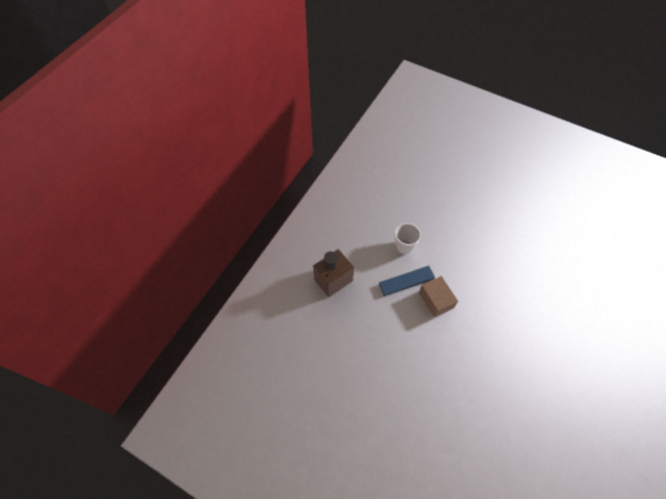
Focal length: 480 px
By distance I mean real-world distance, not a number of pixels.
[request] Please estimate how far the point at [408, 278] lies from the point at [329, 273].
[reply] 17.9 centimetres
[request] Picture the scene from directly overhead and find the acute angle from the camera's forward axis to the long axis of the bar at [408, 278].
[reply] 70°
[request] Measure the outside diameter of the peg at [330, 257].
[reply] 2.7 centimetres
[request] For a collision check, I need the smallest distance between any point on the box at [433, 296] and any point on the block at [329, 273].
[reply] 14.2 centimetres
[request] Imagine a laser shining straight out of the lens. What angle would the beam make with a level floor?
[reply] 61°
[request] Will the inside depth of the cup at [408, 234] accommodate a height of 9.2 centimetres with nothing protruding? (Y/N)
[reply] N
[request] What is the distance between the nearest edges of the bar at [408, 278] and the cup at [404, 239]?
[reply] 4.3 centimetres
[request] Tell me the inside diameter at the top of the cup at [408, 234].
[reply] 5.1 centimetres
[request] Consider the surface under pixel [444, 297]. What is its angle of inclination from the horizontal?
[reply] 0°
